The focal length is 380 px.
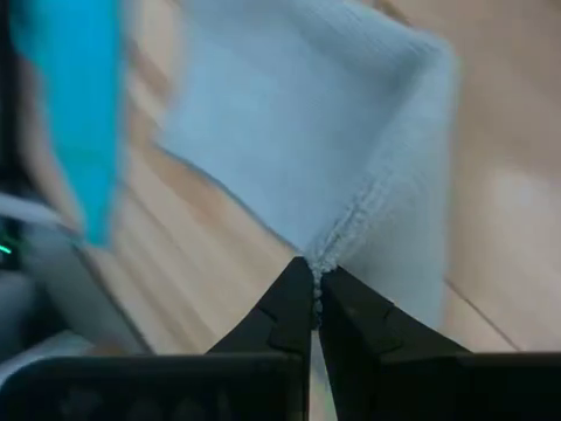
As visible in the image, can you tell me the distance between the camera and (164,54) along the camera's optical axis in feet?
0.952

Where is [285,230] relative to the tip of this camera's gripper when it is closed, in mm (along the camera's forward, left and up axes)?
(153, 8, 4)

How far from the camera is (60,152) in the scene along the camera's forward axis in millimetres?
430

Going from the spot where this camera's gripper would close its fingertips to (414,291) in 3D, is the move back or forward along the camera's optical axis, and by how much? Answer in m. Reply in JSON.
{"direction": "forward", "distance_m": 0.081}

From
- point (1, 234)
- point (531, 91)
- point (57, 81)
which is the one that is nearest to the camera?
point (531, 91)

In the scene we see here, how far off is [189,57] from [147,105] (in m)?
0.072

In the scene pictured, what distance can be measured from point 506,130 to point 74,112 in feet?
1.276

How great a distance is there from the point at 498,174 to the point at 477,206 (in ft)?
0.058

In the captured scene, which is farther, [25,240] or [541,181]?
[25,240]

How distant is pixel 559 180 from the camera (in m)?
0.154

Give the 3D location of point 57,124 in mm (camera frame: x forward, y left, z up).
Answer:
(413, 241, 93)

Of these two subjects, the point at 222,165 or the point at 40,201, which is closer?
the point at 222,165

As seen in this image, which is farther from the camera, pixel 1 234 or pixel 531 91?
pixel 1 234

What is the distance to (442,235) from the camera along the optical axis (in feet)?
0.619

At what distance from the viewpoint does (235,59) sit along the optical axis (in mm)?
246

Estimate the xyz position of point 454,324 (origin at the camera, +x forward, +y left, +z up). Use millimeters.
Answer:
(204, -94, -61)

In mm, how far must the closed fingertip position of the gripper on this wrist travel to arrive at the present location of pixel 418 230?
91

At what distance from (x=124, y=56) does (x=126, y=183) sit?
12.3cm

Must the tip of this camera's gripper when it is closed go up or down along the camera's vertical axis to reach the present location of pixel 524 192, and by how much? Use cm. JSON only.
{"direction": "up", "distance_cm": 2.6}

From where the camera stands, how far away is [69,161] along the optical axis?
427mm

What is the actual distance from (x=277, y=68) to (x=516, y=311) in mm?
183

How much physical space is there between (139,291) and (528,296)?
39.3 cm

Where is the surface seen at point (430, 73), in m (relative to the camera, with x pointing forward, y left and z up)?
(0.173, -0.069, 0.063)

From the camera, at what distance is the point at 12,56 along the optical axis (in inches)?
17.53

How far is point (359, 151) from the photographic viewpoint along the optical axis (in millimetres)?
210

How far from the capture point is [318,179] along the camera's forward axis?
0.232 m

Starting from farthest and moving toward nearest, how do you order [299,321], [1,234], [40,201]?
[1,234]
[40,201]
[299,321]
